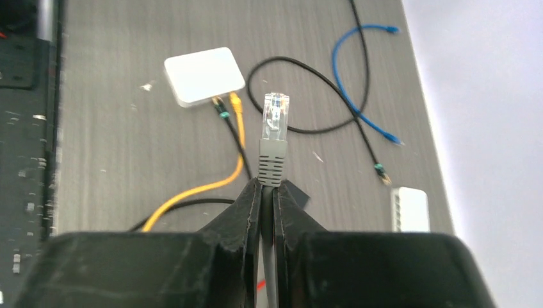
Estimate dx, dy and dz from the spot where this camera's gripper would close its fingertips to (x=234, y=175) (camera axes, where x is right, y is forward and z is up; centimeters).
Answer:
(-5.1, 23.7, -1.2)

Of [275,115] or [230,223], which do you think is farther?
[275,115]

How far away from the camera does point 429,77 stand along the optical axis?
66.2 centimetres

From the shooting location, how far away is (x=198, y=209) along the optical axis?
385mm

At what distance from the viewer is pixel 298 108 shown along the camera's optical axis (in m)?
0.495

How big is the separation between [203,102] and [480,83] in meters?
0.557

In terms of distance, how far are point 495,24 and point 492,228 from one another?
15.91 inches

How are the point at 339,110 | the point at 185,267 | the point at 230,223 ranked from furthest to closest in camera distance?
the point at 339,110 > the point at 230,223 > the point at 185,267

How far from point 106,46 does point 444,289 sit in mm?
462

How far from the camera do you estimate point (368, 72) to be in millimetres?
588

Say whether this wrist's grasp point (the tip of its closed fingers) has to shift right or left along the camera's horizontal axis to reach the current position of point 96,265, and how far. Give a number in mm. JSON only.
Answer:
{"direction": "left", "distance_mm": 18}

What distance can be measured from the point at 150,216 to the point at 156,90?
0.176 m

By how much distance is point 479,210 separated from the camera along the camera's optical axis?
57.1 centimetres

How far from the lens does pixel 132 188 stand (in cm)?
35.7

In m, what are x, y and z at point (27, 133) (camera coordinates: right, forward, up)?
(-0.288, 0.322, 0.026)

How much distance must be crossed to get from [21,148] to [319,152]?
412 millimetres

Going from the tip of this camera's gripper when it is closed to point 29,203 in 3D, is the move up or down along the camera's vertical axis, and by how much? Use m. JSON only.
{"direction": "down", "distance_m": 0.038}

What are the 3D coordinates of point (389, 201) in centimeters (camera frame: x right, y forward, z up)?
(22.5, 53.7, -9.0)

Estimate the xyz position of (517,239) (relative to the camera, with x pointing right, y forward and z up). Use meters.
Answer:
(0.459, 0.515, -0.158)

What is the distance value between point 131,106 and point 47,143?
0.347ft

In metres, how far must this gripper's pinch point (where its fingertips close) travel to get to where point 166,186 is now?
0.267

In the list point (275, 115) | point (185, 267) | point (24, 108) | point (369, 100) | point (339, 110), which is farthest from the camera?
point (369, 100)

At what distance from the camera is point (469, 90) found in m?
0.584

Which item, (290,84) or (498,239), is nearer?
(290,84)

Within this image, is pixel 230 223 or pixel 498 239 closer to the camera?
pixel 230 223

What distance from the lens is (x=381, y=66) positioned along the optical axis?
61.7cm

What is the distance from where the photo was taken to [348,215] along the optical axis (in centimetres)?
48.9
